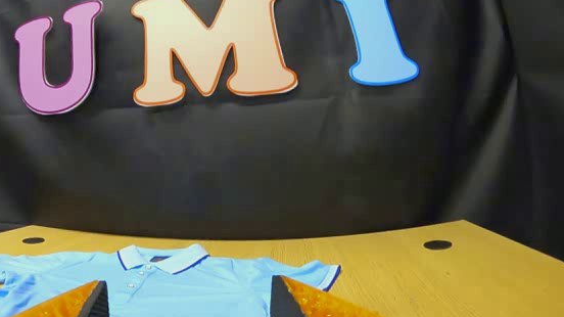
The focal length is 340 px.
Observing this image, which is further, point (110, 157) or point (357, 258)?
point (110, 157)

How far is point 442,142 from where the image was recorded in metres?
0.714

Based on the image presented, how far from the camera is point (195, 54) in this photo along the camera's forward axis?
66.5cm

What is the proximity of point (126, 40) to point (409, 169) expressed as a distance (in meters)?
0.730

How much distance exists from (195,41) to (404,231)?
0.655 meters

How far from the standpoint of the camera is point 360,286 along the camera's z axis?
1.379 feet

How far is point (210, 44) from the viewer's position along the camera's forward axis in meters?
0.672

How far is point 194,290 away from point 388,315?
0.849 ft

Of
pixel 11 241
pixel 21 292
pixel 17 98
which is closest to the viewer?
pixel 21 292

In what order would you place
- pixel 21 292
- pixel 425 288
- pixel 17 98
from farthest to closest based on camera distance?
pixel 17 98
pixel 425 288
pixel 21 292

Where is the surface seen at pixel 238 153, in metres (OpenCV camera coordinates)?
(-0.090, -0.011, 0.679)

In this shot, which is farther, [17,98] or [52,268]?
[17,98]

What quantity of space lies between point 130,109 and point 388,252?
62.0cm

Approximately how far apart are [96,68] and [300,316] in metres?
0.742

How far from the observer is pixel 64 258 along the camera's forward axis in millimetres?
463

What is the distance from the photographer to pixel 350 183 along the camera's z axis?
70.1cm

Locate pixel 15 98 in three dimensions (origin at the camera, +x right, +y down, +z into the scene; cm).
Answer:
(-66.1, -17.0, 61.1)

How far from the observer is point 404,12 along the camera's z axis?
0.709 meters

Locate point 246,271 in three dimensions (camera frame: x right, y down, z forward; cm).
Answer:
(-4.7, 20.5, 49.5)

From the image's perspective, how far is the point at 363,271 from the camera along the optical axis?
1.553 ft

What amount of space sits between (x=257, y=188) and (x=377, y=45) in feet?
1.505

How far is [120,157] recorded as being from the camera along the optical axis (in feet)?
2.161
